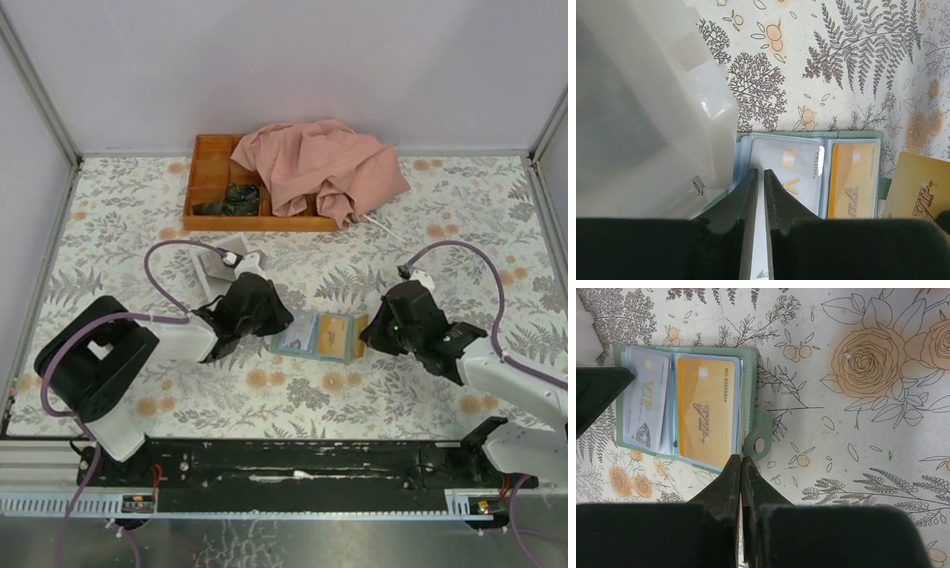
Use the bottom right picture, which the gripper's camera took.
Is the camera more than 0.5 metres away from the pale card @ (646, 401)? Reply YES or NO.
NO
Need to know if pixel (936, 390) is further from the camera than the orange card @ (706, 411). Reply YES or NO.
NO
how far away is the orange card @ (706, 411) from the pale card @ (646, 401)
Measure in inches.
approx 2.8 inches
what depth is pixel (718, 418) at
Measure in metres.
0.195 metres or so.
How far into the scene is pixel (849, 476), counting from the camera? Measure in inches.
It's 6.9 inches away.
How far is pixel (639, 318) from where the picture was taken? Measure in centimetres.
About 22.2 centimetres from the camera.
